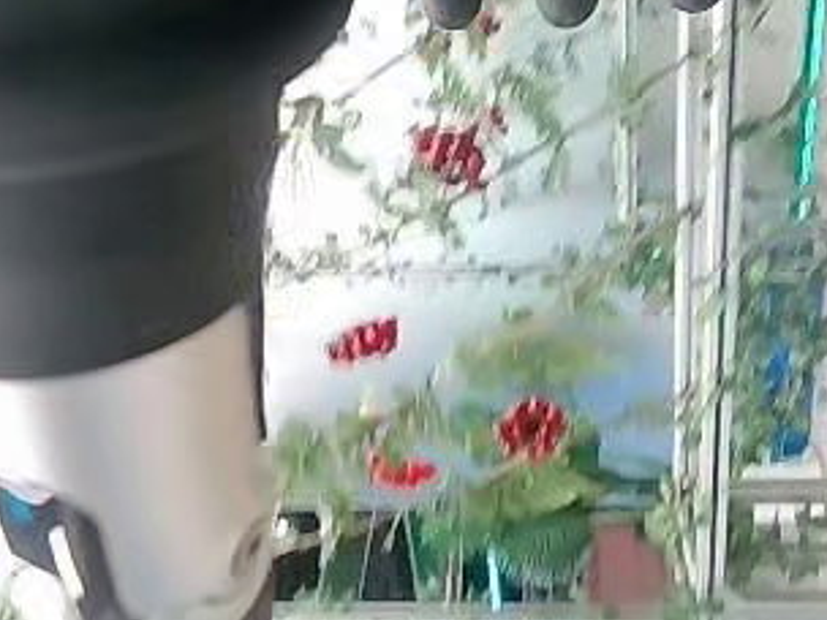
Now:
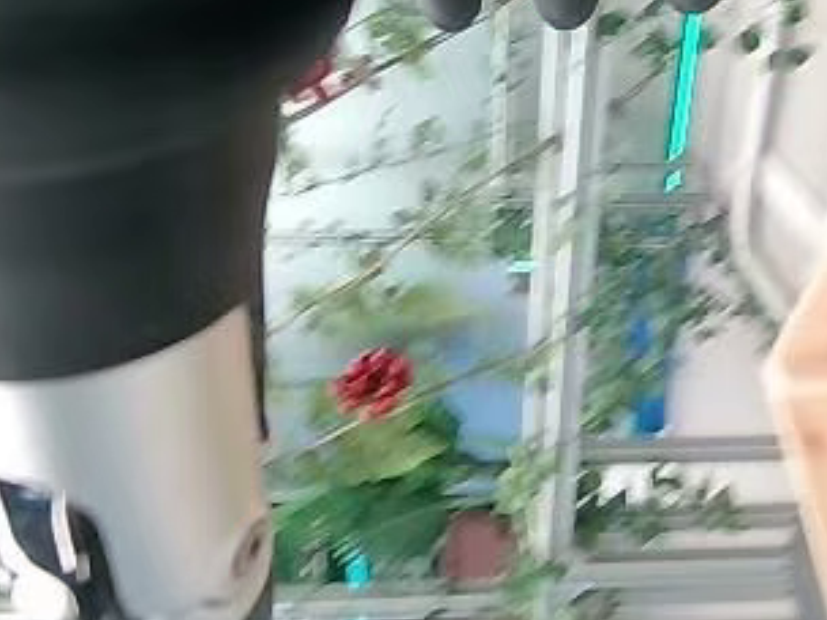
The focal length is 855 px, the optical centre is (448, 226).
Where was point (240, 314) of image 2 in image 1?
on the gripper
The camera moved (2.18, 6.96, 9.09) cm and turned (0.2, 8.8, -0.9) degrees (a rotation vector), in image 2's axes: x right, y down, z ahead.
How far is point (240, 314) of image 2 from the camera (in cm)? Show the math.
Match in image 1: it moves with the camera, so can't triangulate
Estimated depth ≈ 8.1 cm
